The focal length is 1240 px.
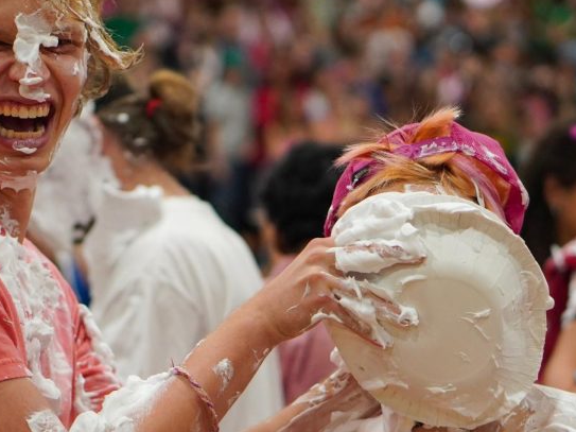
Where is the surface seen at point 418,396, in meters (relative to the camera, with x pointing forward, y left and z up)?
(1.83, -0.19, -0.27)

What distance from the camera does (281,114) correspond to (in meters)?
9.91

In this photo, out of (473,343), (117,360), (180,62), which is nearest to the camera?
(473,343)

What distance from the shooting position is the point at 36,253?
201cm

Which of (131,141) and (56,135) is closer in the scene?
(56,135)

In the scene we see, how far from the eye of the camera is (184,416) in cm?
170

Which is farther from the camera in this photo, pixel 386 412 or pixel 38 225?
pixel 38 225

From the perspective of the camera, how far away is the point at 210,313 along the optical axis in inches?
126

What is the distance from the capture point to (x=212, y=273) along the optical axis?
3240 millimetres

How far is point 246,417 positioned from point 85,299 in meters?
1.13

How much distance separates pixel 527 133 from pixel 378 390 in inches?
344

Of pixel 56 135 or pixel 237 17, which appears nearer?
pixel 56 135

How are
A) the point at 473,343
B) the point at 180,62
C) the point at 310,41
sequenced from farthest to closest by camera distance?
1. the point at 310,41
2. the point at 180,62
3. the point at 473,343

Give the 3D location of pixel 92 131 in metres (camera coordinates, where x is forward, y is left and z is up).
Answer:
(3.49, 0.55, 0.24)

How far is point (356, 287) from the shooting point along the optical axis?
1.76 metres

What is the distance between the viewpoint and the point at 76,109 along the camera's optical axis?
2.04 metres

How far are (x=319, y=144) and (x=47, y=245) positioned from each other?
0.85m

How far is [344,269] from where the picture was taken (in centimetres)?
176

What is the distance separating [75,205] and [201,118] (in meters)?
0.53

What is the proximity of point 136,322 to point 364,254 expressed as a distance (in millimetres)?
1518

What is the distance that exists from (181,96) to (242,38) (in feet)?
23.0

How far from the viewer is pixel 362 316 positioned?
1765mm

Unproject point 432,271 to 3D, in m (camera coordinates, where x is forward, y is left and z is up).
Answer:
(1.76, -0.20, -0.08)
